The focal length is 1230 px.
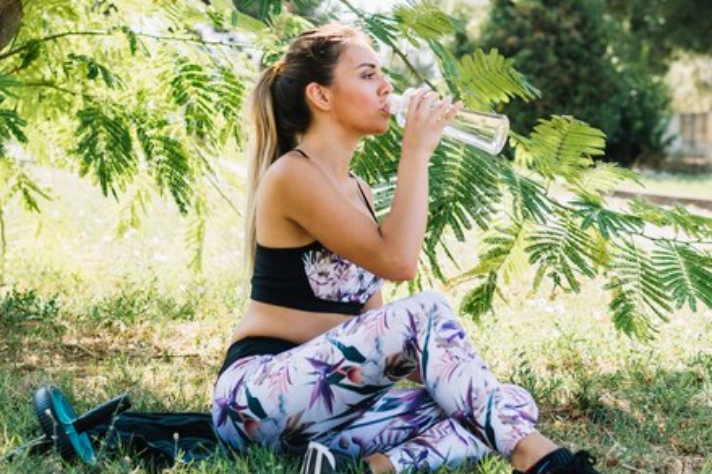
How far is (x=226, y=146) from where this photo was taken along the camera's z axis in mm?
5799

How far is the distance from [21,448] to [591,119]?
1700 cm

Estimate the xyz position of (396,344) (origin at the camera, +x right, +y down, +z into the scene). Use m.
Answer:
(0.11, 0.29, 3.37)

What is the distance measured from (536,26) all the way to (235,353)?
1713cm

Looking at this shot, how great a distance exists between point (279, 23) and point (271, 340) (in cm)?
179

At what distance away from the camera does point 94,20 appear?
586cm

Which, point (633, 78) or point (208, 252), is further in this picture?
point (633, 78)

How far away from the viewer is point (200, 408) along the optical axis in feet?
14.4

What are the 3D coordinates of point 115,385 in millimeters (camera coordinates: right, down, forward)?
(-915, 567, 4759)

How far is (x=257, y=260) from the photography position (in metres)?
3.80

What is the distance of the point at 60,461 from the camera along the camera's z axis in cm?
347

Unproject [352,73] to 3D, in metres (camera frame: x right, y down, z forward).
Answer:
(-0.01, -0.49, 3.71)

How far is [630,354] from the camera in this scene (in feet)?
17.4

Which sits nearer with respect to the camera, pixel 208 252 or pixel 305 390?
pixel 305 390

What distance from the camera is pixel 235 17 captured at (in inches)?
191

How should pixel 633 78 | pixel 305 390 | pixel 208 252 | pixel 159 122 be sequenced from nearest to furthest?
pixel 305 390 → pixel 159 122 → pixel 208 252 → pixel 633 78

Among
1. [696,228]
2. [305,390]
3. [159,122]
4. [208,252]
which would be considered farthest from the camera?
[208,252]

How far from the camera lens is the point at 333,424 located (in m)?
3.54

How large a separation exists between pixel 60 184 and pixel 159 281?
19.3 feet

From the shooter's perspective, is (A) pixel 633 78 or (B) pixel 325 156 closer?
(B) pixel 325 156

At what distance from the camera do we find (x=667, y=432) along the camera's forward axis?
4.14 meters

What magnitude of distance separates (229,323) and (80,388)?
1361 millimetres

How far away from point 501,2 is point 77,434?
17.8m
